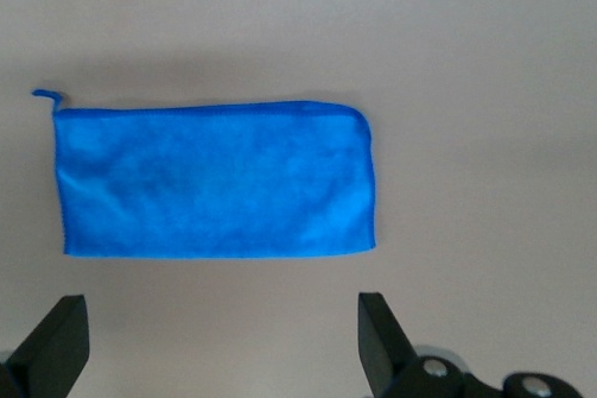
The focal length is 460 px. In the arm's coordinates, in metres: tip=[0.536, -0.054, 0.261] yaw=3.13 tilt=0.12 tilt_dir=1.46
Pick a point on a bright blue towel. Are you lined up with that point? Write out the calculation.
Bright blue towel: pixel (248, 179)
Going straight down, the gripper lands at: (241, 132)
Error right in the picture ≈ 0.006 m
Error up in the picture ≈ -0.046 m
Picture right, in the arm's axes = (cos(yaw), sin(yaw)) = (cos(3.13), sin(3.13)) = (-1.000, 0.012)
Picture up, in the arm's axes = (-sin(yaw), cos(yaw)) = (-0.012, -1.000)
Move = error right × picture right + error up × picture up = 0.006 × (-1.000, 0.012) + (-0.046) × (-0.012, -1.000) = (-0.005, 0.046) m
Goal = tip + move = (0.536, -0.054) + (-0.005, 0.046) = (0.531, -0.008) m
Distance to move = √((-0.005)² + 0.046²) = 0.046 m
Lined up (within 0.02 m)? 0.046 ≥ 0.02, so no
